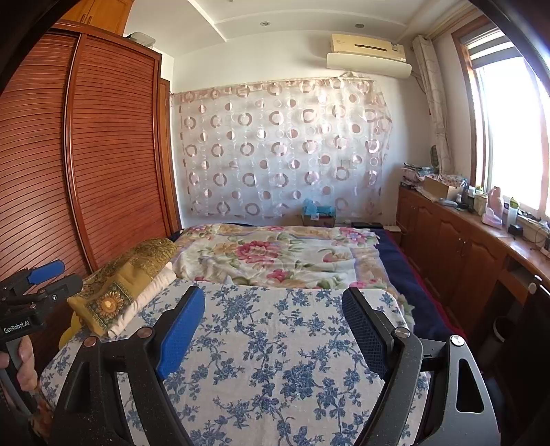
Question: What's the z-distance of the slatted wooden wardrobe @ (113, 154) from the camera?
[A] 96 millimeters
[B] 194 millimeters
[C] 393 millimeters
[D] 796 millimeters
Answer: D

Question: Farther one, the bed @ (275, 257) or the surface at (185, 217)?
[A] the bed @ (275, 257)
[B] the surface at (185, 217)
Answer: B

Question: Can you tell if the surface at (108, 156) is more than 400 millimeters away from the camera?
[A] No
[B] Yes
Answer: B

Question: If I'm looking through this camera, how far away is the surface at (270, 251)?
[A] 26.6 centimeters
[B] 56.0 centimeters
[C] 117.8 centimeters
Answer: C

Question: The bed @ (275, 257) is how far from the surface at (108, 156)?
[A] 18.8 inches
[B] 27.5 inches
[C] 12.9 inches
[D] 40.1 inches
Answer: D

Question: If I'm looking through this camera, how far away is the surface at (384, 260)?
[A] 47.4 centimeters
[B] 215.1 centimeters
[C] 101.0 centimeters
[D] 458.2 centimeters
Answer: C

